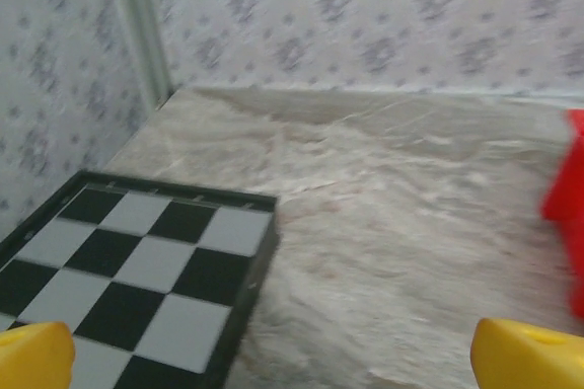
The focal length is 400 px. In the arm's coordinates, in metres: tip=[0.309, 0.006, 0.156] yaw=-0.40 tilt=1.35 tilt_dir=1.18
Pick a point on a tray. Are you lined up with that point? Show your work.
Tray: pixel (568, 204)
Where the gripper would land if it went straight down: below the picture
Error right in the picture ≈ 0.210 m
Error up in the picture ≈ 0.170 m
Picture right, in the arm's axes = (cos(yaw), sin(yaw)) = (cos(-0.40), sin(-0.40)) = (0.921, -0.389)
Picture up, in the arm's axes = (-sin(yaw), cos(yaw)) = (0.389, 0.921)
Move = error right × picture right + error up × picture up = 0.210 × (0.921, -0.389) + 0.170 × (0.389, 0.921) = (0.260, 0.075) m
Target = tip + move = (0.309, 0.006) + (0.260, 0.075) = (0.569, 0.081) m
Length of the move = √(0.260² + 0.075²) = 0.271 m
Lined up (within 0.02 m)? 0.271 ≥ 0.02, so no
